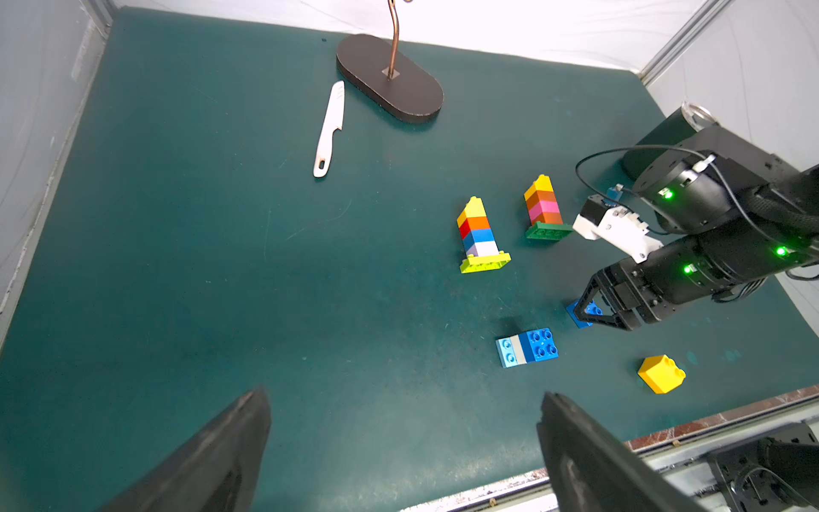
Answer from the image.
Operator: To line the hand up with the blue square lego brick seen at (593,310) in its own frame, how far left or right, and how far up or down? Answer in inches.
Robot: 9.9 in to the right, 6.0 in down.
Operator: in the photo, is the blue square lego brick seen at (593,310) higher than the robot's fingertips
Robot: Yes.
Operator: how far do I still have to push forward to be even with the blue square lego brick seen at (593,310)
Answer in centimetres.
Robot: About 24.4 cm.
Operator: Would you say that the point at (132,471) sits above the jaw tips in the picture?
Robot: No.
